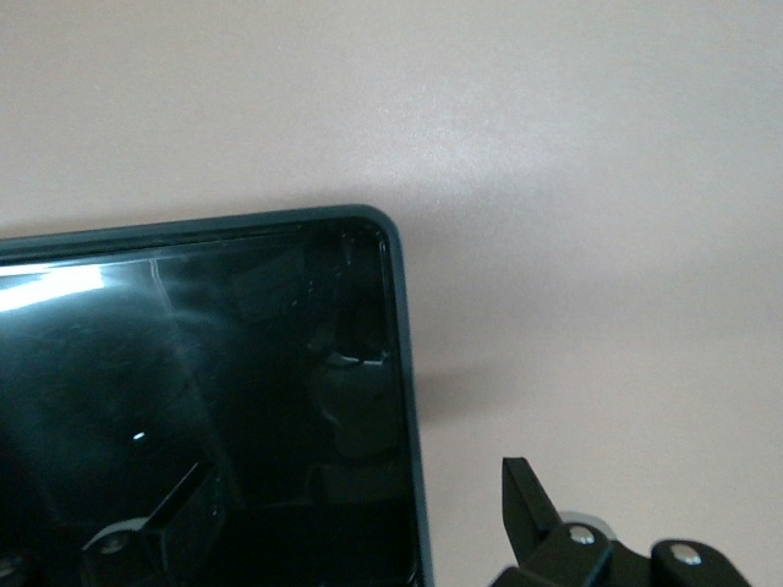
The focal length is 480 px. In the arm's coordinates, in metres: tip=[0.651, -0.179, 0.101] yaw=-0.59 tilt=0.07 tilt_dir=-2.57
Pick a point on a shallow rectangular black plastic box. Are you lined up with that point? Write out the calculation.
Shallow rectangular black plastic box: at (208, 415)
Spot straight below the gripper: (377, 373)
Offset right in the image: about -0.093 m
Offset up in the image: about -0.023 m
Image right, in the arm's axes = (cos(yaw), sin(yaw)) = (cos(-0.59), sin(-0.59)) = (0.831, -0.556)
Image up, in the arm's axes = (-sin(yaw), cos(yaw)) = (0.556, 0.831)
Move = offset right * image right + offset up * image up = -0.093 * (0.831, -0.556) + (-0.023) * (0.556, 0.831) = (-0.090, 0.033) m
Target = tip + move = (0.651, -0.179) + (-0.090, 0.033) = (0.561, -0.146) m
Distance to move = sqrt((-0.090)^2 + 0.033^2) = 0.096 m
Lined up (within 0.02 m)? 0.096 >= 0.02, so no
